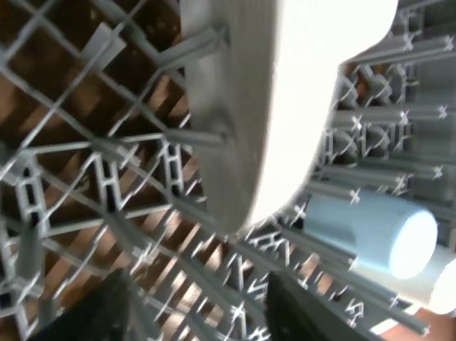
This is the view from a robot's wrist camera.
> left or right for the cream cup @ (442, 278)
Right.
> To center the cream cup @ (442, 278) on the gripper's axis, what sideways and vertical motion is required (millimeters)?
Right by 209 millimeters, then down by 122 millimeters.
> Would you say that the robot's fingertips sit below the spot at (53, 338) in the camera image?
No.
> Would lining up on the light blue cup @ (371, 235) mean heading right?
Yes.
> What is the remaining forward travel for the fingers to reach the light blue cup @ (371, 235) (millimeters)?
126 millimeters.
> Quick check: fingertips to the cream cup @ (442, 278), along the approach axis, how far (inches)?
5 inches.
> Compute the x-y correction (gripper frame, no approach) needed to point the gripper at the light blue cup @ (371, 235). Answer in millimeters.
Right by 132 millimeters, then down by 71 millimeters.
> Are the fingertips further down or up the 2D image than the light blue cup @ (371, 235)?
Down.
